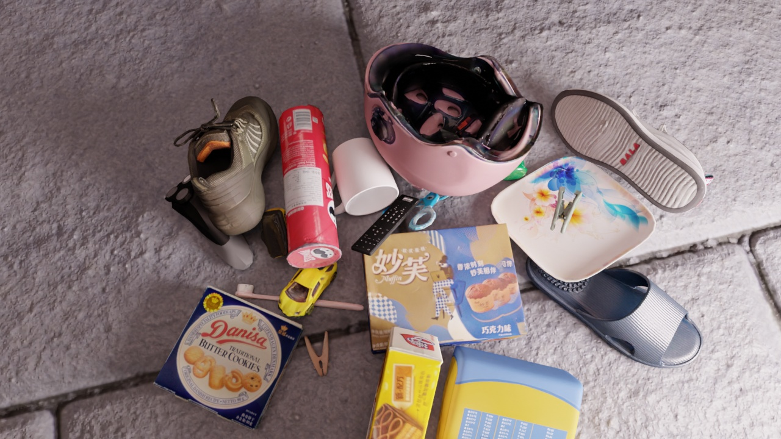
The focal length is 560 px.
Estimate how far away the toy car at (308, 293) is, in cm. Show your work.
Edges: (334, 263), (296, 317)
True span across the view ≈ 9.0 cm
Span in the image = sqrt((334 - 296)^2 + (317 - 263)^2) = 66 px
Depth = focal length * true span / span in the image = 560 * 9.0 / 66 = 76.4 cm
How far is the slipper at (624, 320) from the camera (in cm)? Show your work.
Edges: (527, 258), (667, 368)
True span across the view ≈ 24.3 cm
Span in the image = sqrt((667 - 527)^2 + (368 - 258)^2) = 178 px
Depth = focal length * true span / span in the image = 560 * 24.3 / 178 = 76.4 cm
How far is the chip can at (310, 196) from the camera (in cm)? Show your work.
Edges: (305, 105), (314, 268)
True span across the view ≈ 23.0 cm
Span in the image = sqrt((314 - 305)^2 + (268 - 105)^2) = 163 px
Depth = focal length * true span / span in the image = 560 * 23.0 / 163 = 79.0 cm
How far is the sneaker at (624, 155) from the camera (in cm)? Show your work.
Edges: (554, 100), (703, 197)
True span across the view ≈ 26.9 cm
Span in the image = sqrt((703 - 554)^2 + (197 - 100)^2) = 178 px
Depth = focal length * true span / span in the image = 560 * 26.9 / 178 = 84.6 cm
